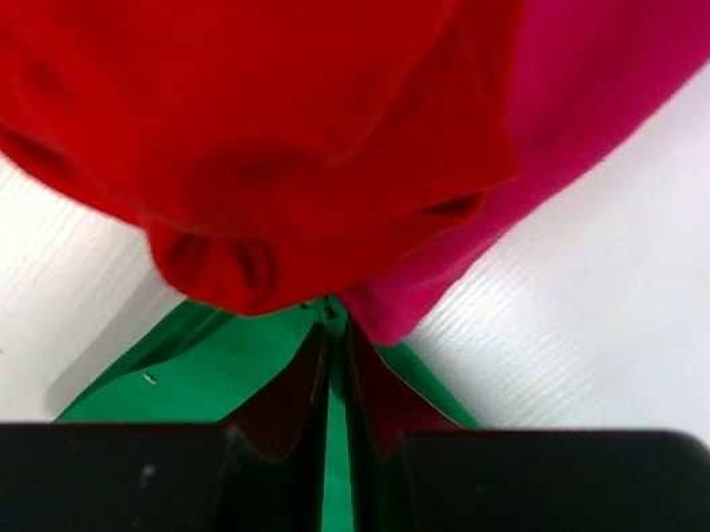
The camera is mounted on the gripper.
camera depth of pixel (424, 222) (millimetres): 119
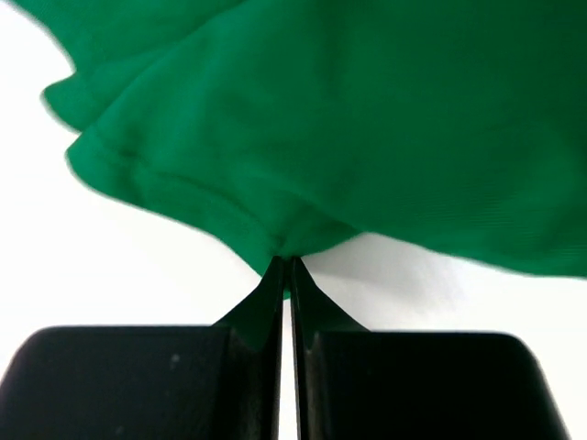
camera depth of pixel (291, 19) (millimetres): 106
